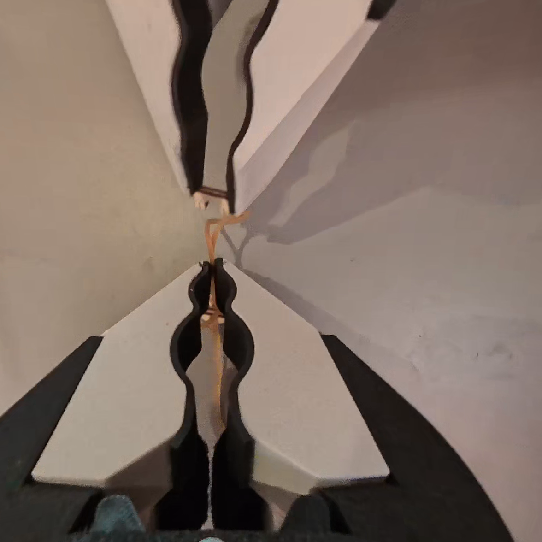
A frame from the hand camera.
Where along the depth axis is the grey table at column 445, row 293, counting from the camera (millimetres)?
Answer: 164 millimetres.
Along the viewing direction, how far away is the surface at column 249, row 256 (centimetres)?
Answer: 16.8 centimetres.
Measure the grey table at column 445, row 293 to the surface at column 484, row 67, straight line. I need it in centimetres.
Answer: 8.7 centimetres.
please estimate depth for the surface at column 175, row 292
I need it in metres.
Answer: 0.112 metres.
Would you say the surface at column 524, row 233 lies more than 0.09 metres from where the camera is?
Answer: Yes.
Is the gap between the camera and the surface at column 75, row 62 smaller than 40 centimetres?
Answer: Yes.
